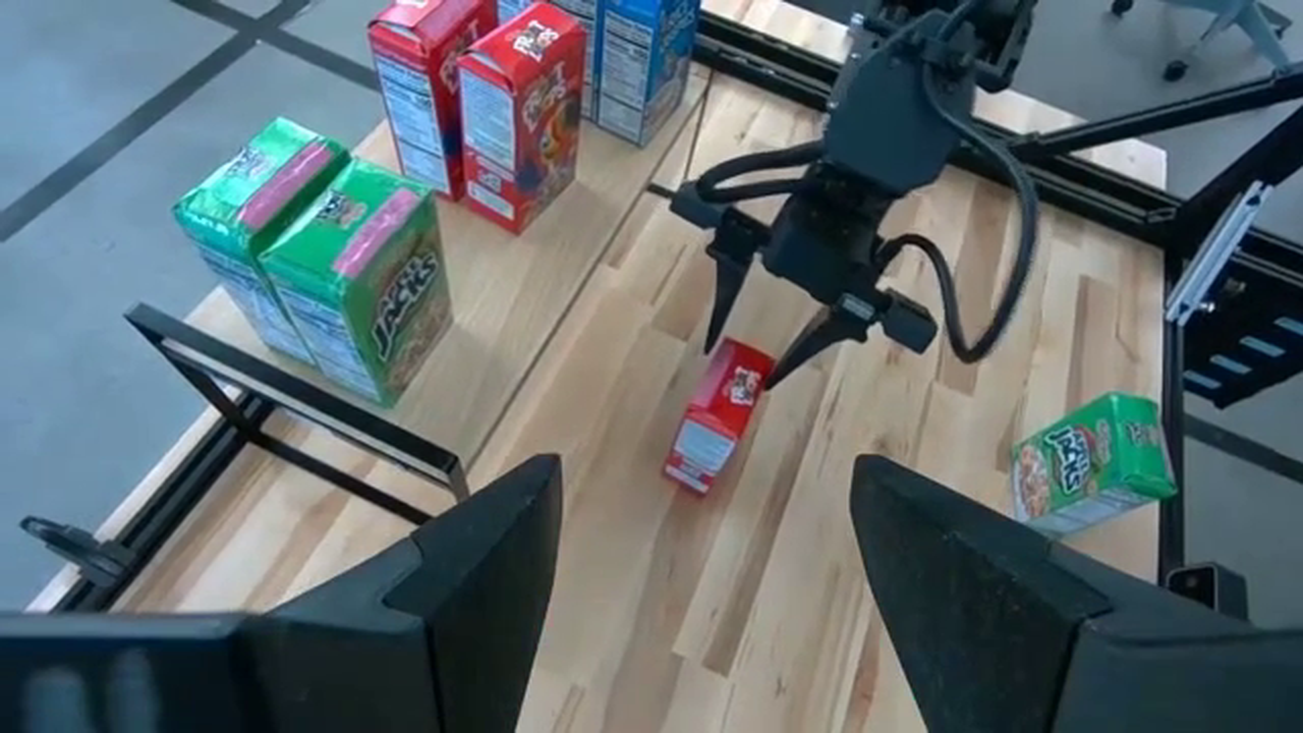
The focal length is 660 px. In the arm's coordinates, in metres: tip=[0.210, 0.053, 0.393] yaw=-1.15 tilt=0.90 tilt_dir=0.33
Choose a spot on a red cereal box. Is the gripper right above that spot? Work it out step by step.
Red cereal box: at (422, 31)
Going straight down, the gripper lands at: (604, 705)
Gap right in the picture: about -0.125 m
Gap up in the picture: about 0.305 m
Picture right, in the arm's axes = (cos(yaw), sin(yaw)) = (cos(-1.15), sin(-1.15)) = (0.408, -0.913)
Picture up, in the arm's axes = (-sin(yaw), cos(yaw)) = (0.913, 0.408)
Move = gap right * picture right + gap up * picture up = -0.125 * (0.408, -0.913) + 0.305 * (0.913, 0.408) = (0.227, 0.239) m
Target = tip + move = (0.210, 0.053) + (0.227, 0.239) = (0.437, 0.292) m
Length of the move = sqrt(0.227^2 + 0.239^2) = 0.330 m
Lined up (within 0.02 m)? 0.330 >= 0.02, so no
